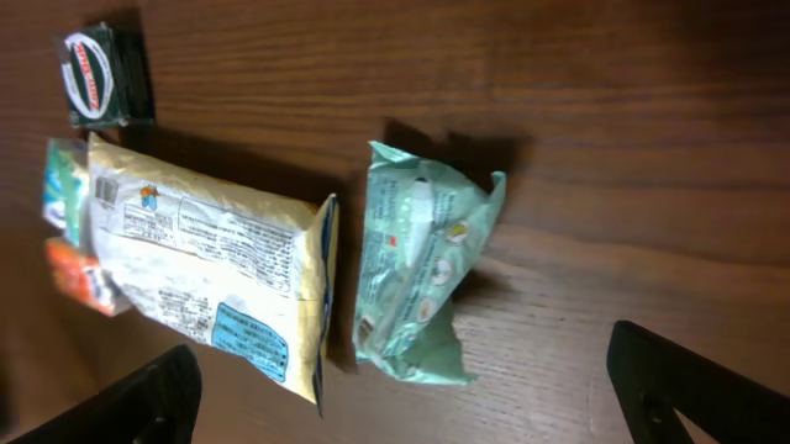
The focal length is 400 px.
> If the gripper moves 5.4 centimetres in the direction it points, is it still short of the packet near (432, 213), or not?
yep
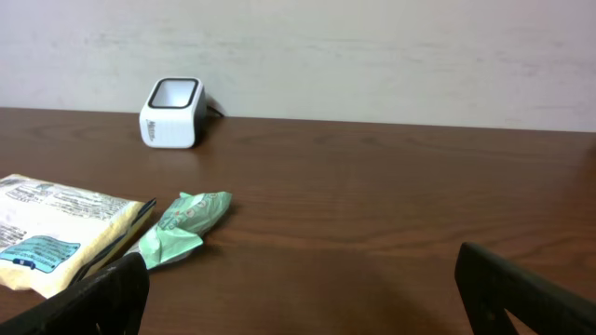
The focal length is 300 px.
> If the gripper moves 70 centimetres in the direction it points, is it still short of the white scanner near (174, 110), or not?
nope
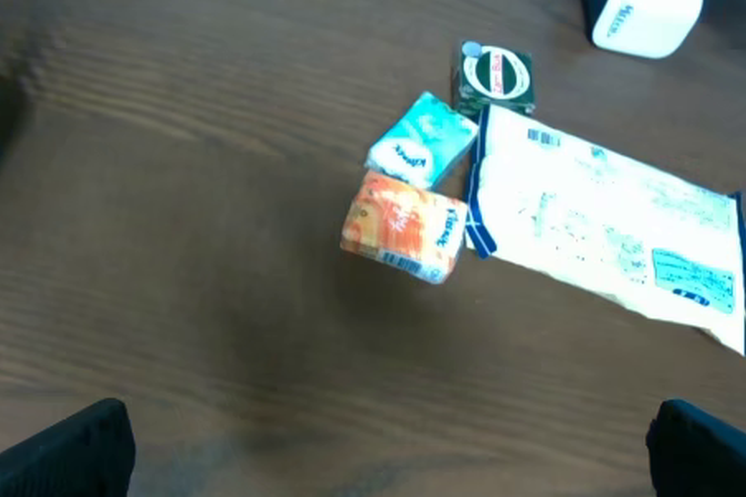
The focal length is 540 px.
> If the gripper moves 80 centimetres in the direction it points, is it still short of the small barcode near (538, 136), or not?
nope
